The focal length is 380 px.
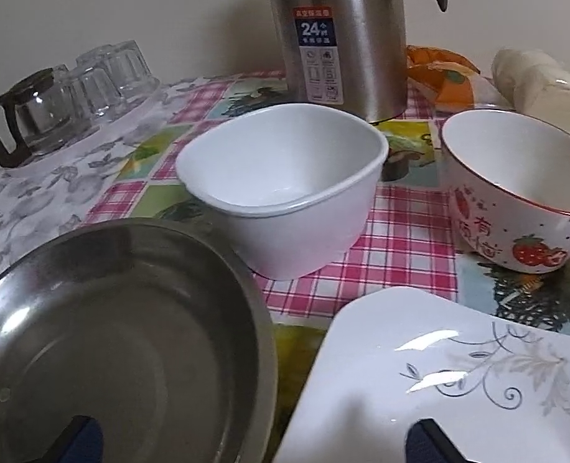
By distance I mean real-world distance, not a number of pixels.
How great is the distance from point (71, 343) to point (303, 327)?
142 millimetres

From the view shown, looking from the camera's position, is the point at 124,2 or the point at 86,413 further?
the point at 124,2

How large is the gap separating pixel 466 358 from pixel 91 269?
22.7 centimetres

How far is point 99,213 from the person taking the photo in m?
0.30

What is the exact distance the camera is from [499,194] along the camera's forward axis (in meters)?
0.16

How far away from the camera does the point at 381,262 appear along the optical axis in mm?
220

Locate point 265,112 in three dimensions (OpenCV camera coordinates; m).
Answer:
(-0.012, -0.081, 0.251)

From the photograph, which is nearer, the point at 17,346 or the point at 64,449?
the point at 64,449

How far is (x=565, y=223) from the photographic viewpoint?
14.9cm

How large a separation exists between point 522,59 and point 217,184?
1.109 ft

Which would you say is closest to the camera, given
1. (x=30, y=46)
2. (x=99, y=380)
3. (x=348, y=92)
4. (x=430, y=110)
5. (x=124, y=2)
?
(x=99, y=380)

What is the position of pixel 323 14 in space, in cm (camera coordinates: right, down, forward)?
(3.7, -19.1, 29.4)

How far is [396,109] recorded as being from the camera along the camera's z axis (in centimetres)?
36.2

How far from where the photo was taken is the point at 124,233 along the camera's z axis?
227mm

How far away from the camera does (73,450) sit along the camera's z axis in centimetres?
7.2

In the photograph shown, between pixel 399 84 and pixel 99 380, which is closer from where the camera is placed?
pixel 99 380

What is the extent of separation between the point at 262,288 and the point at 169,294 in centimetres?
5.4

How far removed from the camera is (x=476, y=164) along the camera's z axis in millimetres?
227

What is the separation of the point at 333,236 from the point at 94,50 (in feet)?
1.81

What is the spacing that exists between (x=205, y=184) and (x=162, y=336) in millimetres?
92

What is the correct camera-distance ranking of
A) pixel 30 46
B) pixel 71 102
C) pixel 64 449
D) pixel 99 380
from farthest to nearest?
pixel 30 46 > pixel 71 102 > pixel 99 380 > pixel 64 449

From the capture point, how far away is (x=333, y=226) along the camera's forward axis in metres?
0.19

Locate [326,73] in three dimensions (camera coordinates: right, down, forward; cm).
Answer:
(4.0, -14.7, 33.1)
